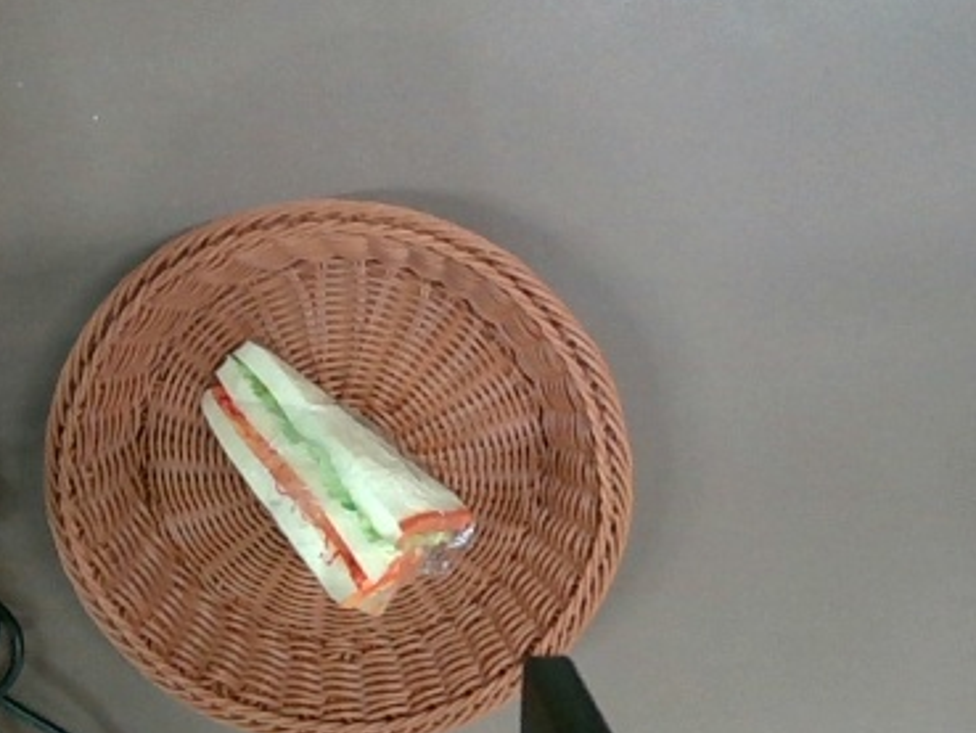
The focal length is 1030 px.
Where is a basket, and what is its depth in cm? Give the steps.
Location: (178, 572)
Edge pixels: (53, 535), (622, 413)
Apparent size = √((622 − 53)² + (535 − 413)²) = 582 px
True size ≈ 29.2 cm
Distance from the camera = focal length × true size / apparent size = 1030 × 29.2 / 582 = 51.7 cm
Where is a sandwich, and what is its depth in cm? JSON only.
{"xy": [329, 472], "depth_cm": 46.5}
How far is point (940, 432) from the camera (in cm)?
54.3
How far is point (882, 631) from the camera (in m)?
0.57
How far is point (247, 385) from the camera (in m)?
0.51
